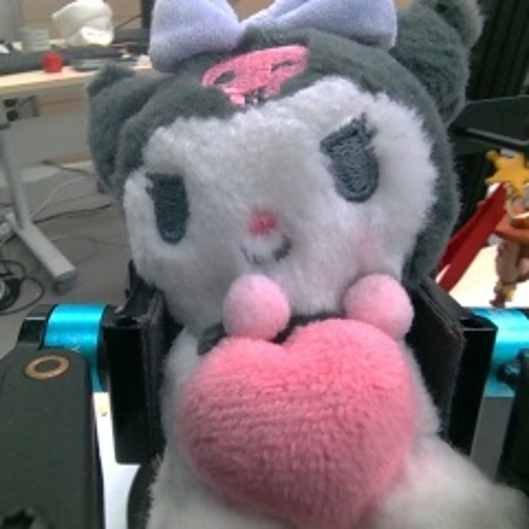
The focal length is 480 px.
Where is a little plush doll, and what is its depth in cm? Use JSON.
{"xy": [272, 155], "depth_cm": 7.4}
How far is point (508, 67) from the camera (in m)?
2.170
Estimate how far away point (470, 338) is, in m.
0.074
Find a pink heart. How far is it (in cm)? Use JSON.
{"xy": [300, 411], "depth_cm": 5.9}
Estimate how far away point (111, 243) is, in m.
1.740
